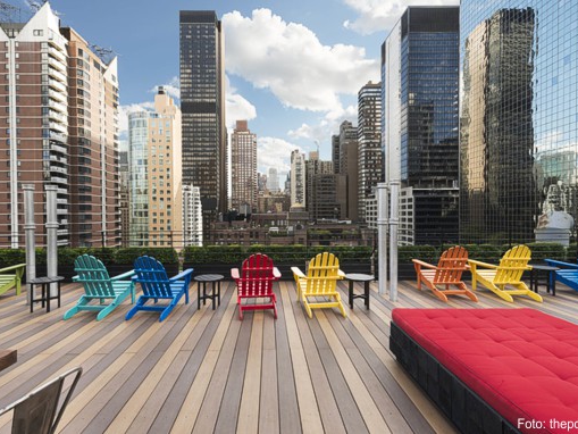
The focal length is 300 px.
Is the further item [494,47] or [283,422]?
[494,47]

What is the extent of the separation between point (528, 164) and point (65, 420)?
76039 millimetres

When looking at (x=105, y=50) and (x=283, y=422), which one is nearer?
(x=283, y=422)

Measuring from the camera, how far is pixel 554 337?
114 inches

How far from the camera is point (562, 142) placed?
53.3 m

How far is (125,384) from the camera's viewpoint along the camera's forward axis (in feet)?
9.77

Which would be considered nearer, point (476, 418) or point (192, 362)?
point (476, 418)

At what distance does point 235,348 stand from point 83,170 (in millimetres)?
87541

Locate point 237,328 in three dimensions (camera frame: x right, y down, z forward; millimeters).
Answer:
(-785, 1689, 4552)

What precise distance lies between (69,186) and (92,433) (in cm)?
8772

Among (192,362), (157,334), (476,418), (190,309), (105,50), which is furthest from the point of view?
(105,50)

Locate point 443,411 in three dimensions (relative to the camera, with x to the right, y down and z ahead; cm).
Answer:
(129, 164, 263)

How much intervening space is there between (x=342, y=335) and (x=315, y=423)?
1.97m

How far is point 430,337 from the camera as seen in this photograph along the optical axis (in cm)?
282

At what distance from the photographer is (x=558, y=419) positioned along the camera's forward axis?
1678 millimetres

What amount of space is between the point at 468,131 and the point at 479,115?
5861mm

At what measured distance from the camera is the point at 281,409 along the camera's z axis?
2635 mm

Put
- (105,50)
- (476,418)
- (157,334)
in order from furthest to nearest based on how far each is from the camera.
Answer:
(105,50) > (157,334) > (476,418)

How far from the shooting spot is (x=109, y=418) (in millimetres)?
2463

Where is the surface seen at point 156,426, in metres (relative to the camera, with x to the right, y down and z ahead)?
(-1.07, 1.67, 2.37)

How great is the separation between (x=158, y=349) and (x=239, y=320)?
1.40 m

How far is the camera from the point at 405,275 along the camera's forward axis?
8.33 meters

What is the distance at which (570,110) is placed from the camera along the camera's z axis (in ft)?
172
